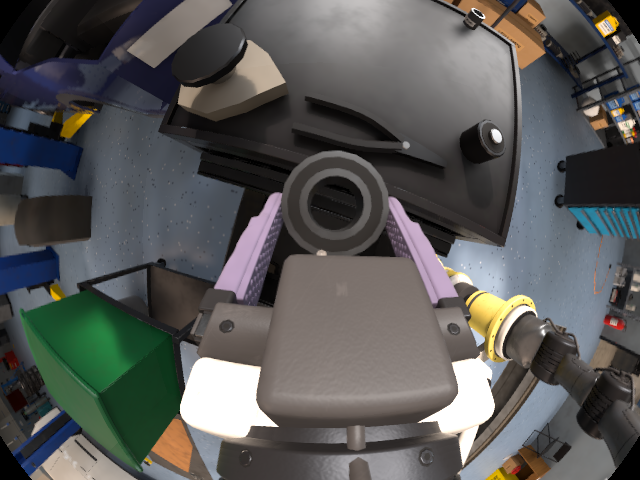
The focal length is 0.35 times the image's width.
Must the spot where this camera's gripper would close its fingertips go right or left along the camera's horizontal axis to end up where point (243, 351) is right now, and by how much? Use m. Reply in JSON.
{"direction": "left", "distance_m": 0.031}

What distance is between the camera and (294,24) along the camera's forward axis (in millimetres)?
219

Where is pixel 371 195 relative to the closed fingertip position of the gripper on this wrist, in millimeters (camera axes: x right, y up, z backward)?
(23, 3, 23)

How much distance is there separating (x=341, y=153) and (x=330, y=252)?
0.217 feet

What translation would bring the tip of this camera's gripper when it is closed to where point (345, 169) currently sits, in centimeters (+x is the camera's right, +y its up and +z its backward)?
(0.6, 2.0, 2.4)

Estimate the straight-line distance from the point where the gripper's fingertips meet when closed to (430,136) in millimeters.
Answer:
173

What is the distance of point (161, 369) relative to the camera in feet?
1.73

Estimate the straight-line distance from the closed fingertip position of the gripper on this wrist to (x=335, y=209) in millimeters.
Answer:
154

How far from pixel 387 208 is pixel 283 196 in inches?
2.72

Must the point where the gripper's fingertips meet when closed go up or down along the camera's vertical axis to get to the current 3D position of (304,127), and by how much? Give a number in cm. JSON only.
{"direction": "up", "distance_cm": 9.5}

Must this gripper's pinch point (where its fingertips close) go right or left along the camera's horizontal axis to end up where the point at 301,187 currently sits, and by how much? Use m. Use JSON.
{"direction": "left", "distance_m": 0.023}

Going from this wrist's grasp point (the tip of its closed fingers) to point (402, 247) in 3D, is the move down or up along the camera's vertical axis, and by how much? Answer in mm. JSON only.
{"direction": "down", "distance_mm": 30}

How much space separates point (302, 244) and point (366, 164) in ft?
0.22

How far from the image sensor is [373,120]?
0.22 meters

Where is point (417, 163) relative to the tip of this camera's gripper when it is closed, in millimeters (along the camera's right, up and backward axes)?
(103, 63, -71)

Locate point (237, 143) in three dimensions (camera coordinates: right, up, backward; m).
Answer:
(-0.094, 0.110, -0.230)

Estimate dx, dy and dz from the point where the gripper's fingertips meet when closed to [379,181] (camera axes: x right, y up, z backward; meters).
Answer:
(0.029, 0.012, 0.023)

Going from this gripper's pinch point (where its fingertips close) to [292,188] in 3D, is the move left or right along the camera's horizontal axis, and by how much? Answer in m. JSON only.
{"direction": "left", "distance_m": 0.029}

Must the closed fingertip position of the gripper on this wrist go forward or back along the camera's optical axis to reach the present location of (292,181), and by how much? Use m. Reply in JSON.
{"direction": "back", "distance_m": 0.022}

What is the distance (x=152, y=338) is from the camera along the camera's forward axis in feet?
1.77
